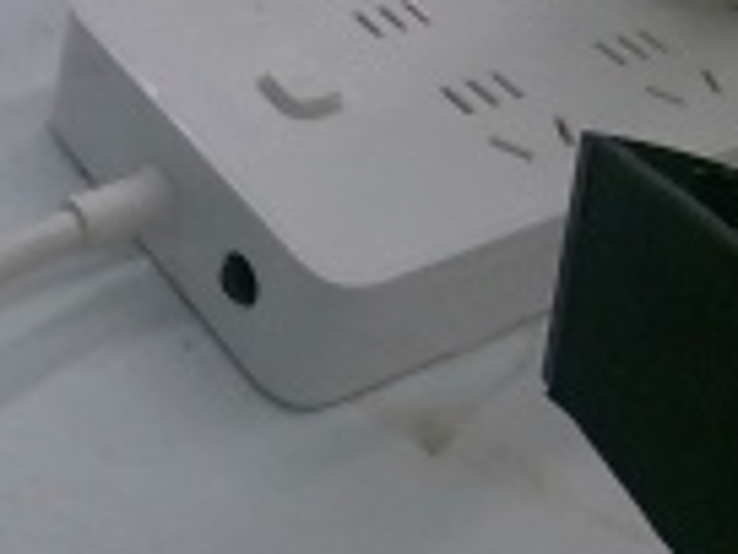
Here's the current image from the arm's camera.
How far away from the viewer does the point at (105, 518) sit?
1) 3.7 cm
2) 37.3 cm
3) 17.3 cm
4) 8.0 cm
3
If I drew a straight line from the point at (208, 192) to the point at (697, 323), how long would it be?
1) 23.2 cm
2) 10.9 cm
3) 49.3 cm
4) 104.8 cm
2
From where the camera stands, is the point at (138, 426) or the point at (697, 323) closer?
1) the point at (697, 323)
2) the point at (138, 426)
1
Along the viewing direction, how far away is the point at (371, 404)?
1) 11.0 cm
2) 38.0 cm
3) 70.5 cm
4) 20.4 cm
4
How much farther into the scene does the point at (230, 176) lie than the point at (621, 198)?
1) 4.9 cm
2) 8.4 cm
2
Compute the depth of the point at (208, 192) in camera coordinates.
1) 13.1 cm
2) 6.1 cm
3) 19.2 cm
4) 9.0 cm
3
